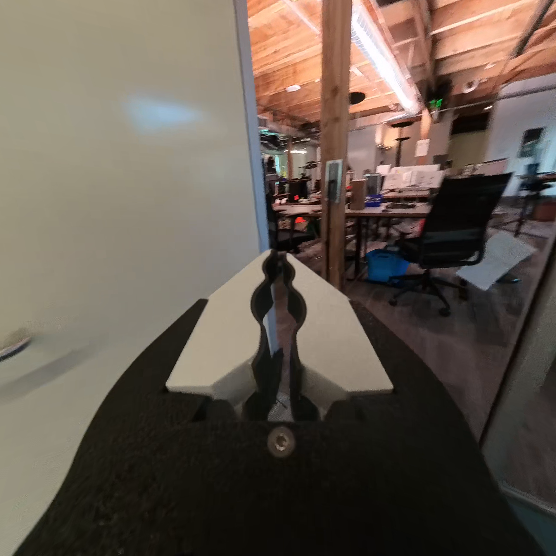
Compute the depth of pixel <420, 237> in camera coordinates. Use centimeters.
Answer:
182.7 cm
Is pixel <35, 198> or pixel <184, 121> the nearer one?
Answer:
Pixel <35, 198>
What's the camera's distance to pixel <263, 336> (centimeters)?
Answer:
8.0 cm
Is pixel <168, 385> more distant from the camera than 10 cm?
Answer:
No
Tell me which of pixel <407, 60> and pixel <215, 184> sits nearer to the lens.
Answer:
Pixel <215, 184>
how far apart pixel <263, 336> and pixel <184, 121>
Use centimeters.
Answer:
75.4 cm
